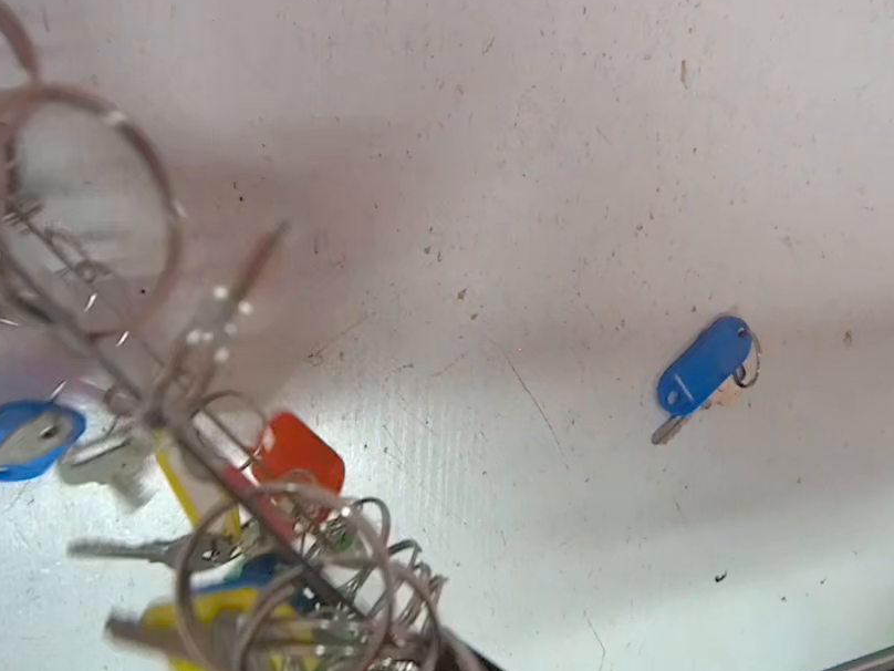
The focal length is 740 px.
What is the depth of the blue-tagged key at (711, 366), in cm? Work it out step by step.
True size ≈ 4.9 cm
Edge pixels: (658, 403), (755, 337)
Size in the image = √((755 - 658)² + (403 - 337)²) = 117 px
Depth = focal length · true size / size in the image = 740 · 4.9 / 117 = 31.0 cm
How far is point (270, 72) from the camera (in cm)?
22.3
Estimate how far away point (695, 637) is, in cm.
36.3
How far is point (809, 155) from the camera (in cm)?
31.0
